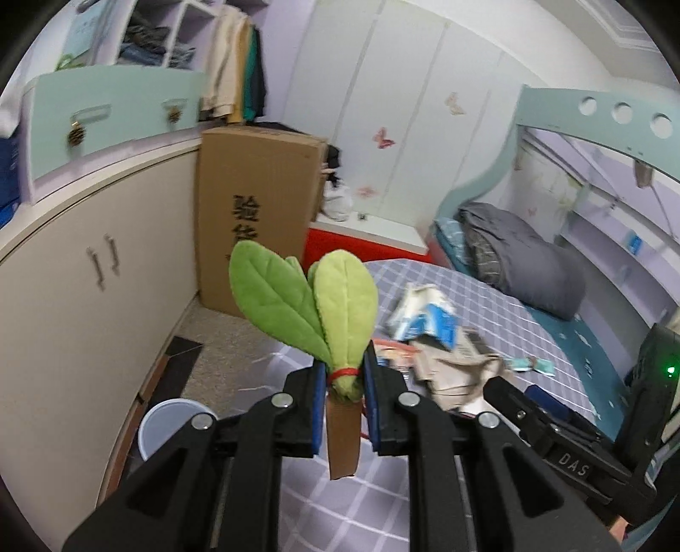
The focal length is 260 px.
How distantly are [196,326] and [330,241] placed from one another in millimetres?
807

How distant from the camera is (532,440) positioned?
9.5cm

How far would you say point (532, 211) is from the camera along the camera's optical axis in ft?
5.03

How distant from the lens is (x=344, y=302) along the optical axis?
11.4cm

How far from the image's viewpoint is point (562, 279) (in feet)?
3.49

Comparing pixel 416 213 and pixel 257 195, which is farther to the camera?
pixel 416 213

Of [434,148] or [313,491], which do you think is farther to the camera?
[434,148]

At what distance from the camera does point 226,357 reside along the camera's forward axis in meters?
1.00

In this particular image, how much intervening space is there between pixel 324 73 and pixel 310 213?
3.063 ft

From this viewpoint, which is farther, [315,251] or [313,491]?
[315,251]

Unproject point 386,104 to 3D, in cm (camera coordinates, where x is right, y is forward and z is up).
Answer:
(25.9, 123.5, 103.4)

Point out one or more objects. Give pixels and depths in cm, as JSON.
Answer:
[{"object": "bin", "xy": [169, 418], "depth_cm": 55.5}]

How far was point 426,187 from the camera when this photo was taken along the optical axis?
1.52 metres

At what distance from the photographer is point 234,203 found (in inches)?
34.48

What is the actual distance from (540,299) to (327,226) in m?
1.23

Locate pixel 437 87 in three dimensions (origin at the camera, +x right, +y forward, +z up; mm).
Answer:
(564, 1141, 1157)

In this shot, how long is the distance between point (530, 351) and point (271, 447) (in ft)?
1.61

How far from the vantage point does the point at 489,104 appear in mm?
1153
